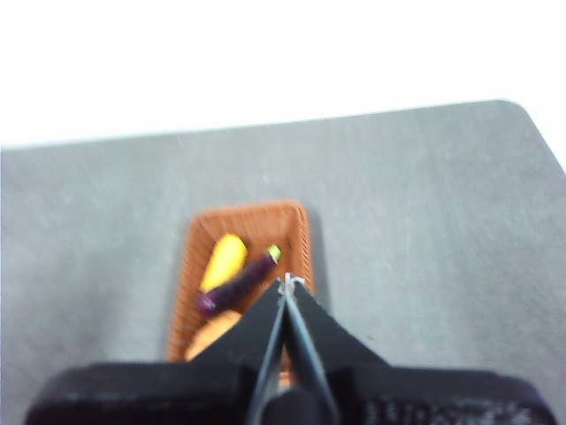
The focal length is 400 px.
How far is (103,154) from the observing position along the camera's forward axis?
0.882 meters

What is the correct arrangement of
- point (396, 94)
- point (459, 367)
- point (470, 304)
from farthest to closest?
point (396, 94) > point (470, 304) > point (459, 367)

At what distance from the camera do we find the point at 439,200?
0.697 metres

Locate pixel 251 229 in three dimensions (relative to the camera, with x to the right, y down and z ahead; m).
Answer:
(-0.064, 0.031, 0.667)

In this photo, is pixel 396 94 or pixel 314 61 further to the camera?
pixel 396 94

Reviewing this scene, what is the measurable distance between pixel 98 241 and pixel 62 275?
0.265 ft

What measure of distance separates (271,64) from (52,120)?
51.0 centimetres

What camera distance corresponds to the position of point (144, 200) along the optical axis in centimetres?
77.8

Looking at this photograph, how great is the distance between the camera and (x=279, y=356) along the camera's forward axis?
0.111m

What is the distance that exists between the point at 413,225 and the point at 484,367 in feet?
0.785

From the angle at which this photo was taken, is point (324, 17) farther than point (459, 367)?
Yes

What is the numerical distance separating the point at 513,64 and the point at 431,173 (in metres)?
0.272

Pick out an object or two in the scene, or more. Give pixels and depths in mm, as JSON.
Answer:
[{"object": "basket", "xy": [296, 232], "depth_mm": 628}]

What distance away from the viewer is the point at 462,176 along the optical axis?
72.7 cm

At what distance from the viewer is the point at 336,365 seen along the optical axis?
7.7 cm

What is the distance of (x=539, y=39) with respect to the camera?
726 millimetres

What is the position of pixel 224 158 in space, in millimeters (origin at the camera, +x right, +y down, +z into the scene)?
(-138, -111, 833)

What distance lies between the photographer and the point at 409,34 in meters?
0.724
